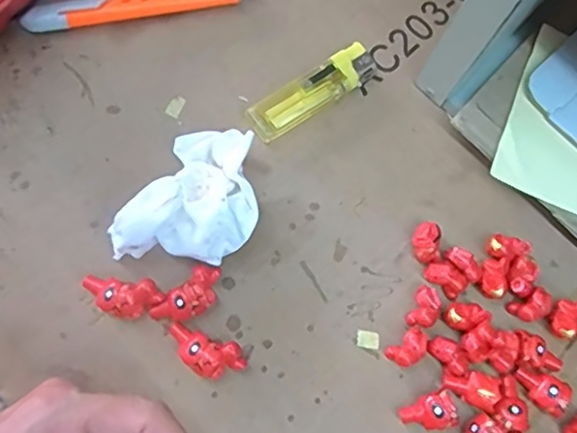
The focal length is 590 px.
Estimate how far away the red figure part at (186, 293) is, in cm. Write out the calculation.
Endpoints: (161, 319), (216, 267)
Real size ≈ 3.7 cm
Apparent size = √((216 - 161)² + (319 - 267)²) = 76 px
Depth = focal length × real size / apparent size = 590 × 3.7 / 76 = 28.7 cm
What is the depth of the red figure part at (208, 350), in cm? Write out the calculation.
Endpoints: (170, 334), (247, 360)
Real size ≈ 3.9 cm
Apparent size = √((247 - 170)² + (360 - 334)²) = 81 px
Depth = focal length × real size / apparent size = 590 × 3.9 / 81 = 28.4 cm
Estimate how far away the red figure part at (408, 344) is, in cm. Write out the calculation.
Endpoints: (393, 361), (426, 333)
Real size ≈ 2.1 cm
Apparent size = √((426 - 393)² + (361 - 333)²) = 43 px
Depth = focal length × real size / apparent size = 590 × 2.1 / 43 = 28.8 cm
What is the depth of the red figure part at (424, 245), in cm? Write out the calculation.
Endpoints: (426, 221), (426, 264)
Real size ≈ 2.3 cm
Apparent size = 264 - 221 = 43 px
Depth = focal length × real size / apparent size = 590 × 2.3 / 43 = 31.6 cm
